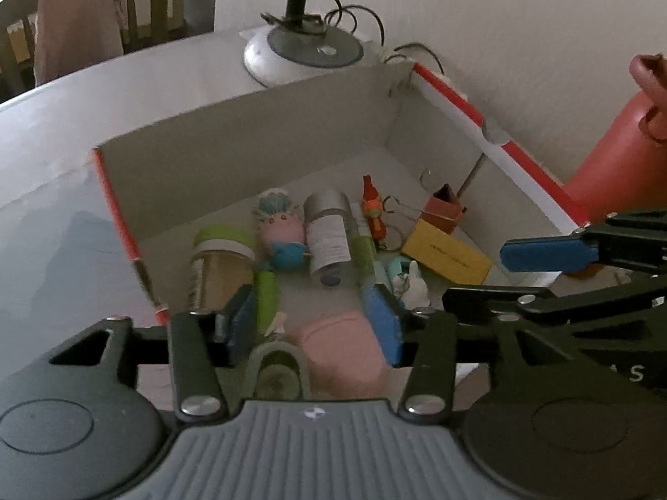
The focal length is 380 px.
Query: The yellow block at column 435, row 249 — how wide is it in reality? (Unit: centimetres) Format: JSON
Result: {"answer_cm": 2.9}
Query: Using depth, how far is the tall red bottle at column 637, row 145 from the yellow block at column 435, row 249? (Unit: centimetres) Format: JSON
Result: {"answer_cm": 19.2}
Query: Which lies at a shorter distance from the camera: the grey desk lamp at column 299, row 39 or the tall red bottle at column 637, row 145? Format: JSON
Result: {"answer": "tall red bottle"}
